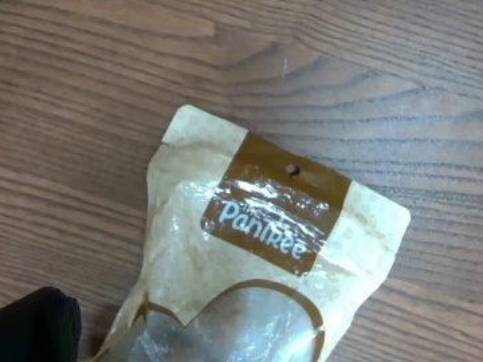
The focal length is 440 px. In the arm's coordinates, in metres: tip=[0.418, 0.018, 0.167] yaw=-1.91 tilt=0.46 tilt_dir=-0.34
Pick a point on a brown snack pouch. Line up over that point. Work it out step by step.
Brown snack pouch: pixel (274, 239)
Where the gripper would land: (275, 220)
Error right in the image ~ 0.000 m
Error up in the image ~ -0.011 m
Image right, in the arm's axes = (cos(yaw), sin(yaw)) = (cos(-1.91), sin(-1.91)) = (-0.333, -0.943)
Image up, in the arm's axes = (-sin(yaw), cos(yaw)) = (0.943, -0.333)
Move = error right * image right + error up * image up = 0.000 * (-0.333, -0.943) + (-0.011) * (0.943, -0.333) = (-0.010, 0.004) m
New position = tip + move = (0.418, 0.018) + (-0.010, 0.004) = (0.408, 0.022) m
Length of the move = sqrt((-0.010)**2 + 0.004**2) = 0.011 m
Already lined up (within 0.02 m)? 0.011 < 0.02, so yes
